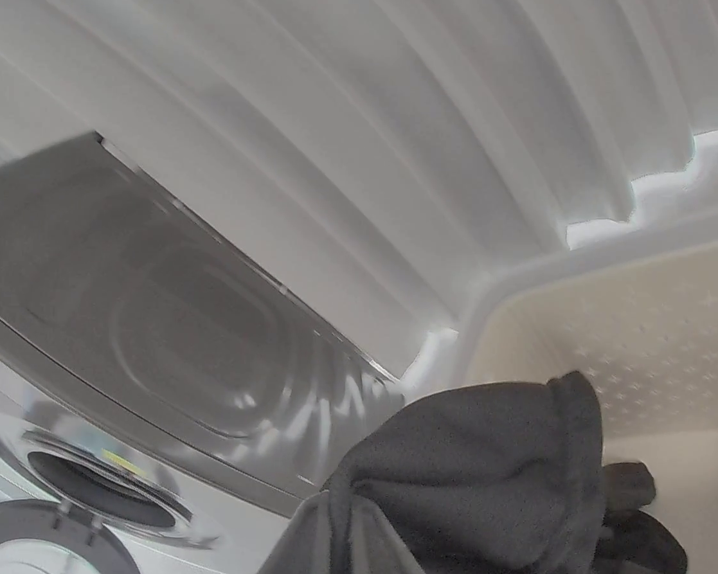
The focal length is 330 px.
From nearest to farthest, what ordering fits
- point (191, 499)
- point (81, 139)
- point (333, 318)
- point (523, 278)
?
point (523, 278), point (191, 499), point (81, 139), point (333, 318)

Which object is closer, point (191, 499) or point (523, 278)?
point (523, 278)

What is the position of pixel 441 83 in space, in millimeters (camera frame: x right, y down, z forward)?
(128, -311, 468)

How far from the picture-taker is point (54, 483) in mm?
404

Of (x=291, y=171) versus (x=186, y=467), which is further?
(x=291, y=171)

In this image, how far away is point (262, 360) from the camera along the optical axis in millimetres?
474

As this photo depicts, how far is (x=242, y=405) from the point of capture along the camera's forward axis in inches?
15.54

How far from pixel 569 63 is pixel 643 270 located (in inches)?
17.16

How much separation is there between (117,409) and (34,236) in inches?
9.10

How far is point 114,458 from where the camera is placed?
278mm

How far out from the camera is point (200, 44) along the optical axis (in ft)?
1.384

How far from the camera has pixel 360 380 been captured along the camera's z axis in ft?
2.111

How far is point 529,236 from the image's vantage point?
621 mm

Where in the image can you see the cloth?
(492, 510)

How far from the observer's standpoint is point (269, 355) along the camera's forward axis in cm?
49.1

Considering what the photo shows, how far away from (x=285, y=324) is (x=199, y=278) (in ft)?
0.555

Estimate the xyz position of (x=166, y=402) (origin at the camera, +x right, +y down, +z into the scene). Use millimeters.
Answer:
(-210, 123, 316)

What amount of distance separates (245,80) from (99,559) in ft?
3.061
